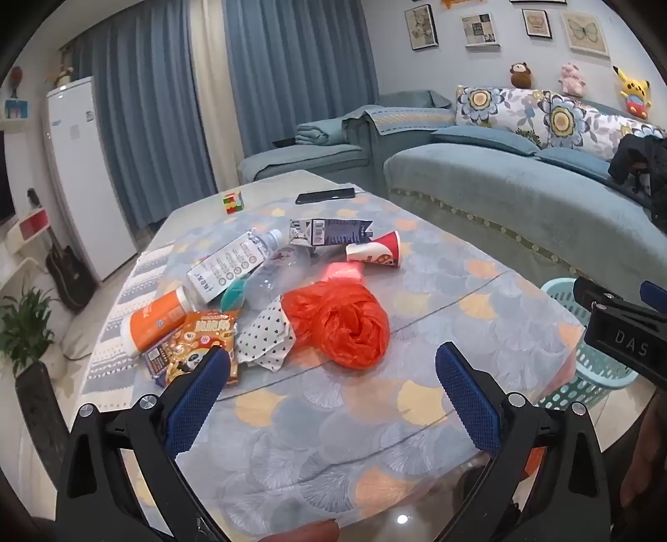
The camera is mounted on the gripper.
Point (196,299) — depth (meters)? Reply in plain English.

Point (196,299) appears at a camera distance of 0.375 m.

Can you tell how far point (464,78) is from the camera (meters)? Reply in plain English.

The estimated depth of point (464,78) from the camera is 1.305 m.

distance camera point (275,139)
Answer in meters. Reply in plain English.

Point (275,139) appears at a camera distance of 2.094 m.

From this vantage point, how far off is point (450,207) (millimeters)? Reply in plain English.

The camera sees point (450,207) at a depth of 1019 mm.

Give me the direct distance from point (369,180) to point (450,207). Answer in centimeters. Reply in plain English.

The distance from point (369,180) to point (450,207) is 65.2 cm.

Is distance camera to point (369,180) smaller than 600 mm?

nope

